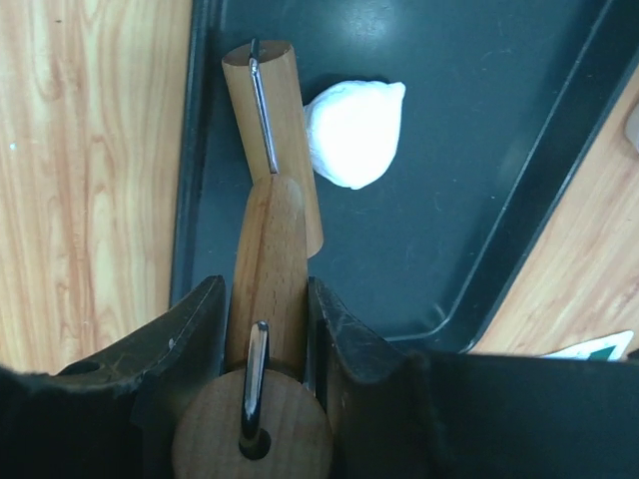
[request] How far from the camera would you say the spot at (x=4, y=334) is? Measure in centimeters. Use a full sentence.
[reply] Judging by eye, the spot at (x=4, y=334) is 21.5 cm from the camera.
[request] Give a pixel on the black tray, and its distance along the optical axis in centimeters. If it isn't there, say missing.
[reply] (x=455, y=151), 26.7 cm
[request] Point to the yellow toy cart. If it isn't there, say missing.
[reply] missing
